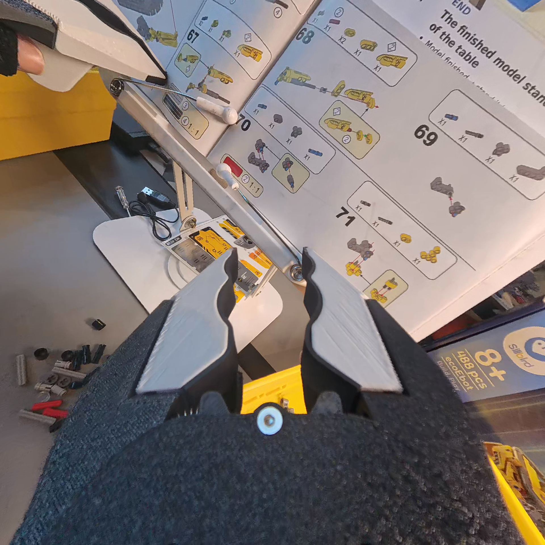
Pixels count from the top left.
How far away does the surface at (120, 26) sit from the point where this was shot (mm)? 142
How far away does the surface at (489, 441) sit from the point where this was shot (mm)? 245
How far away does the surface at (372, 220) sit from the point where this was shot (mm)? 138
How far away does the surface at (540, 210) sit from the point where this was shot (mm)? 115
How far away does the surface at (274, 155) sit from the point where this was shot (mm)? 152
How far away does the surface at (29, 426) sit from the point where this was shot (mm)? 163
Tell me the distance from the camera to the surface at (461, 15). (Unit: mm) 120
